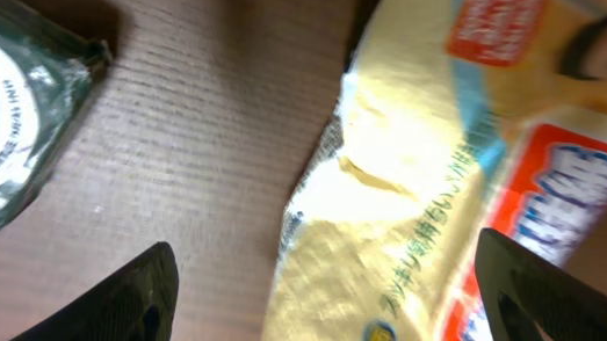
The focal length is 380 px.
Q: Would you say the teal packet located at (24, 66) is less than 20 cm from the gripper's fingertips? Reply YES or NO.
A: YES
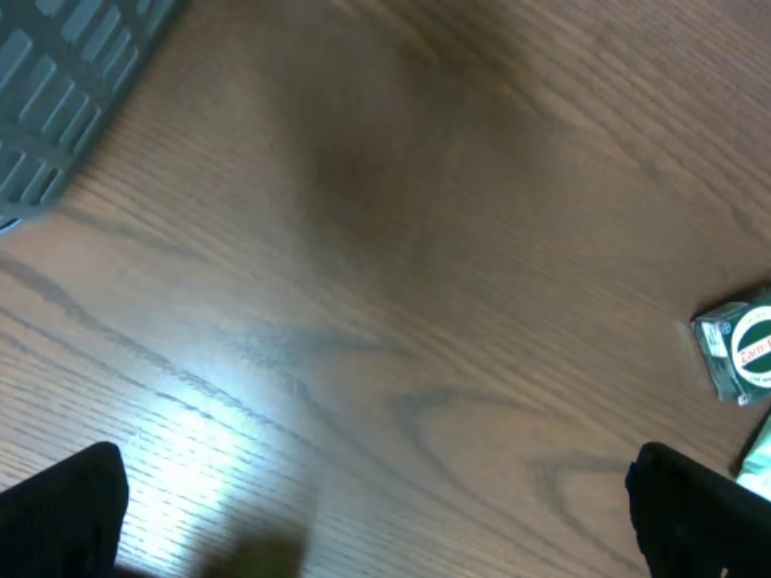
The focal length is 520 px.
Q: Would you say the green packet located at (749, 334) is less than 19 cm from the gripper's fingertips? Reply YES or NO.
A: NO
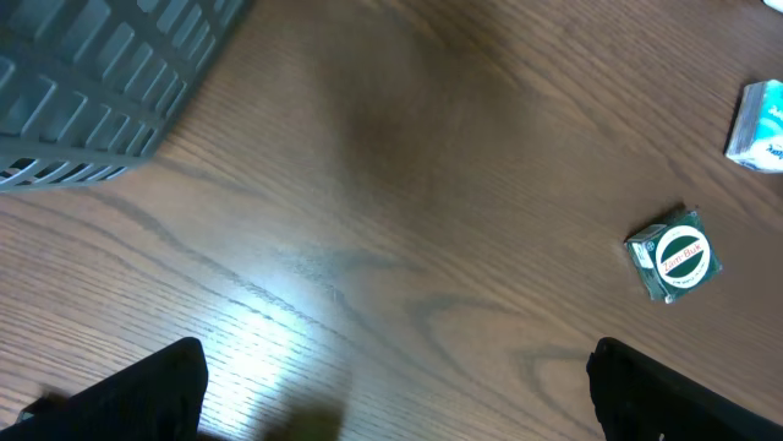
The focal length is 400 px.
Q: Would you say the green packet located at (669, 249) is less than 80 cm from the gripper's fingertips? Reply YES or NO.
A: YES
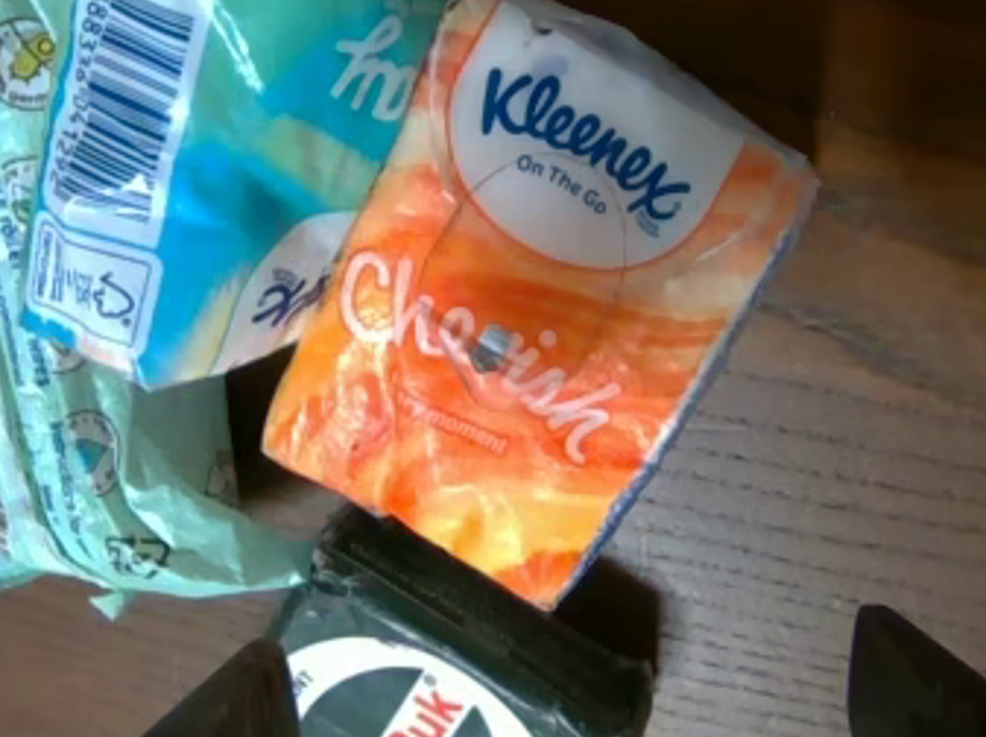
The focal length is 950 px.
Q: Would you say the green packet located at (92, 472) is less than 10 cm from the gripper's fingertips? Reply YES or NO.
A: YES
